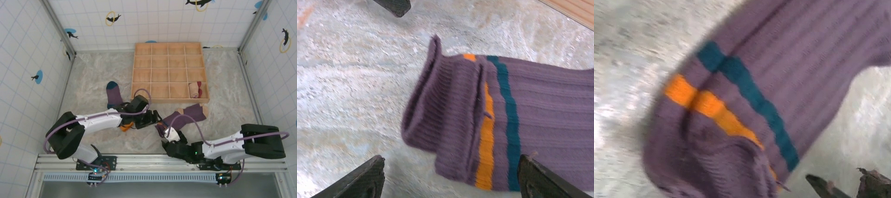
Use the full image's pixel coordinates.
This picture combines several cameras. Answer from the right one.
If I'm looking through this camera, how far away is the sock at [787, 74]? Give it in centimeters. Number only. Answer: 16.7
In which lateral direction, left or right, does the sock at [787, 74] sit relative to the gripper? Answer: right
